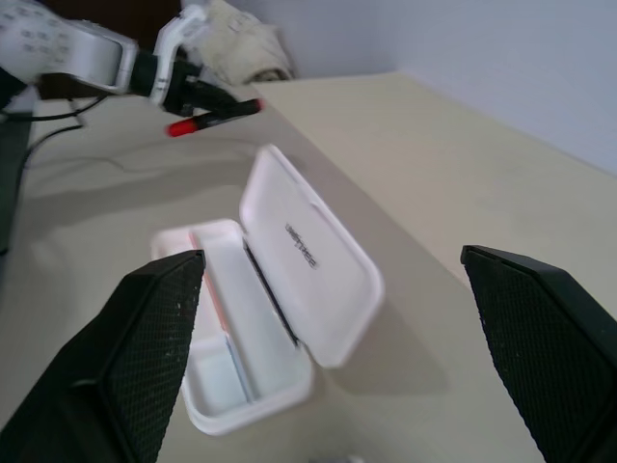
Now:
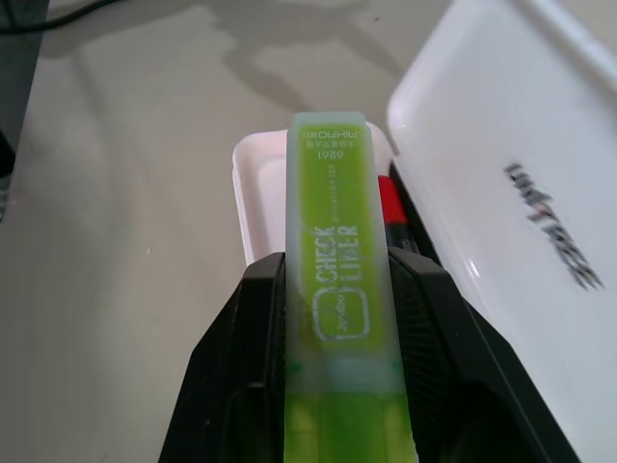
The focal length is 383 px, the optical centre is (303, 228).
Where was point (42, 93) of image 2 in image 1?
[23, 222]
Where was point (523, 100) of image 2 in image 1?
[285, 197]
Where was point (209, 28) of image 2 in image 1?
[136, 178]
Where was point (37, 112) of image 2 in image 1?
[20, 233]
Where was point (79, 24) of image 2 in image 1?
[46, 181]
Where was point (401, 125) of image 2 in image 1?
[247, 219]
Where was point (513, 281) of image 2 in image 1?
[295, 277]
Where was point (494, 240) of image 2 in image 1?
[286, 261]
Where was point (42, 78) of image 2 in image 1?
[23, 214]
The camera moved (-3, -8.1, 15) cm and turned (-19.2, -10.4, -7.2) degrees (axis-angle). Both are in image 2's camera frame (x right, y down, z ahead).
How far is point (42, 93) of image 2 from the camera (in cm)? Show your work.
Same point in image 1: (23, 222)
Lens distortion: small
Corrected for the turn = (23, 222) rotated by (19.2, 10.4, 7.2) degrees = (113, 65)
Parallax in x = 113 - 42 = 71 px
Pixels from centre = 113 - 303 = -190 px
Depth = (focal length * move right - pixels from centre * move ahead) / parallax = (383 * (-3) - (-190) * 15) / 71 = (-1149 - (-2850)) / 71 = 1701 / 71 = 24.0 cm
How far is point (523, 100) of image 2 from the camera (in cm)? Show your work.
Same point in image 1: (285, 197)
Lens distortion: small
Corrected for the turn = (285, 197) rotated by (19.2, 10.4, 7.2) degrees = (370, 60)
Parallax in x = 370 - 523 = -153 px
Pixels from centre = 370 - 303 = 67 px
Depth = (focal length * move right - pixels from centre * move ahead) / parallax = (383 * (-3) - 67 * 15) / (-153) = (-1149 - 1005) / (-153) = -2154 / (-153) = 14.1 cm
